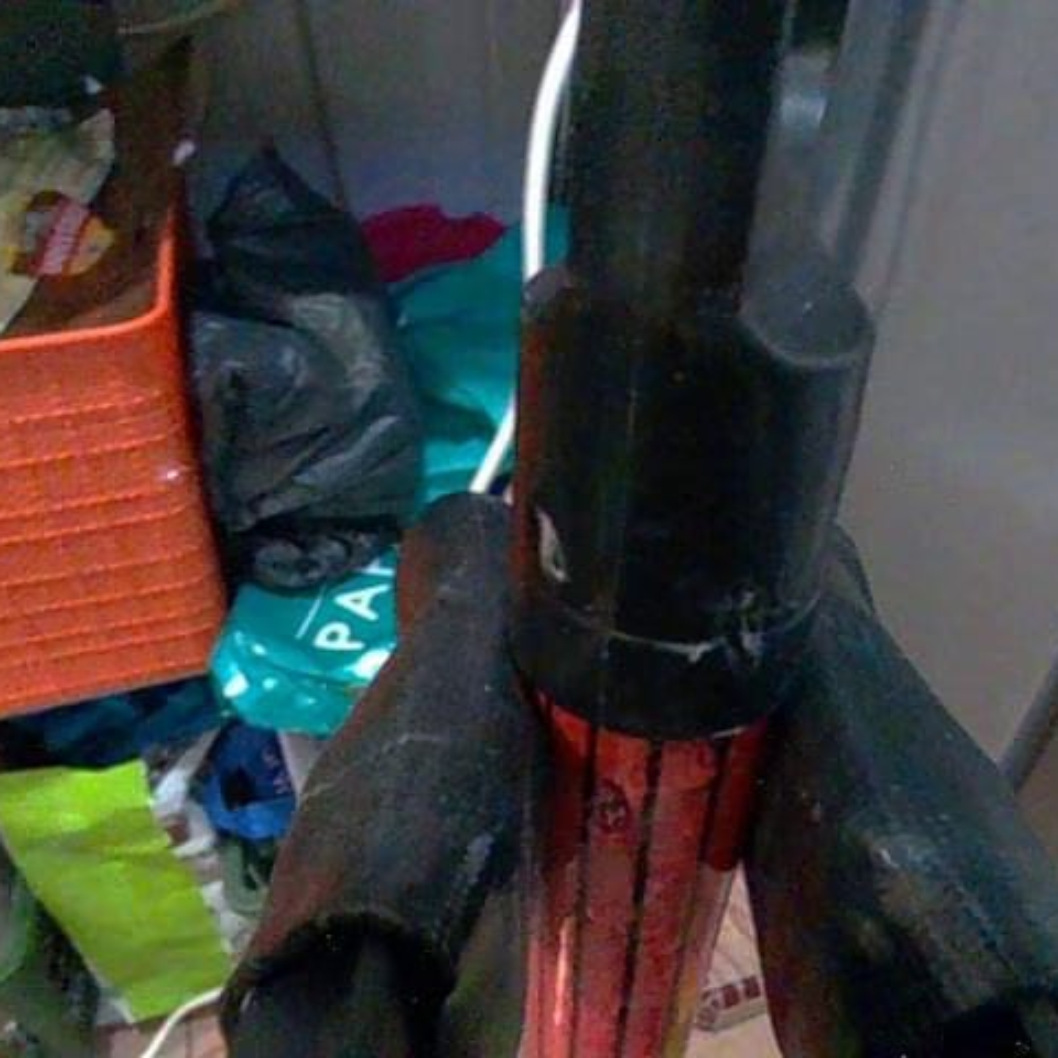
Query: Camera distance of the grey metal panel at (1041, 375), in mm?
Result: About 391 millimeters.
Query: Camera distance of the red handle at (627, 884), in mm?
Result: About 77 millimeters.
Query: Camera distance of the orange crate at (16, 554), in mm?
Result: About 387 millimeters.
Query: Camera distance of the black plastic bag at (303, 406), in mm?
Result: About 423 millimeters.
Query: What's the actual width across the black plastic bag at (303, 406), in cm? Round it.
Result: About 10 centimeters.
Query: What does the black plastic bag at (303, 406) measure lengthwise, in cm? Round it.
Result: About 23 centimeters.
